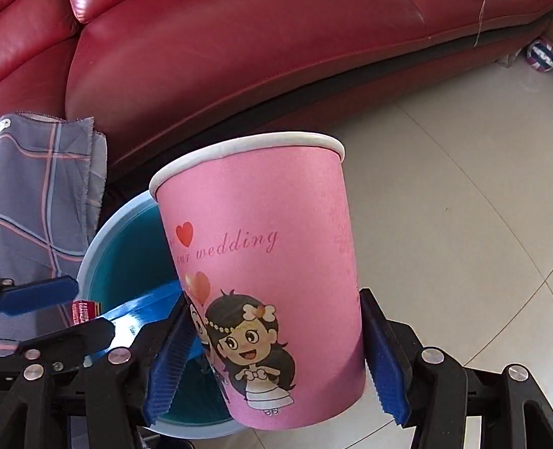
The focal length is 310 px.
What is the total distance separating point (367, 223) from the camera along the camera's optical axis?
71.5 centimetres

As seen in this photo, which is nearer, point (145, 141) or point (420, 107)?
point (145, 141)

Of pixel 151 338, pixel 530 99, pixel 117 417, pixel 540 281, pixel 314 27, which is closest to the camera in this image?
pixel 117 417

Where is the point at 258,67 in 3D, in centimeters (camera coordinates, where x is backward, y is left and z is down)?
(-45.5, 2.9, -25.2)

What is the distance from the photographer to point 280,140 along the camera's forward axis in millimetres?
79

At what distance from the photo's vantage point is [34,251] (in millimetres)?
308

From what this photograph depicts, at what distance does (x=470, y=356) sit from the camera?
21.51 inches

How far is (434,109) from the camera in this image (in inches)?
33.45

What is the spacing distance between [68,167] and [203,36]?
1.014 ft

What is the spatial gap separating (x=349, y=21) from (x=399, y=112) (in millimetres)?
454

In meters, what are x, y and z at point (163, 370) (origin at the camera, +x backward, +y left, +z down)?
(-0.075, 0.031, 0.041)

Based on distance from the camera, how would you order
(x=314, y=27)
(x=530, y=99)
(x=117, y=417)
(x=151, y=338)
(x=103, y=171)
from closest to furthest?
(x=117, y=417)
(x=151, y=338)
(x=103, y=171)
(x=314, y=27)
(x=530, y=99)

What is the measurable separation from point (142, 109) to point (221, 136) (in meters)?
0.16

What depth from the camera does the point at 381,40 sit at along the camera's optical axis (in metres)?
0.50

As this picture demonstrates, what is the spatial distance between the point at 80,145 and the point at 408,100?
903 mm

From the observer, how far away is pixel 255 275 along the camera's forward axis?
7.8 centimetres

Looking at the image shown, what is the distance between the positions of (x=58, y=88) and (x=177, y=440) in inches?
30.28

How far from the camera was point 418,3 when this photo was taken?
487 millimetres

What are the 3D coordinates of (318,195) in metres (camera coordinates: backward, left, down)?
(-0.084, -0.011, -0.008)

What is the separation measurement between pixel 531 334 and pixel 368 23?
789 mm

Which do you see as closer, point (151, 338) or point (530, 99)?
point (151, 338)

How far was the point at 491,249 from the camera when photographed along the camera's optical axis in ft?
2.11

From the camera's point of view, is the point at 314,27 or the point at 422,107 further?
the point at 422,107
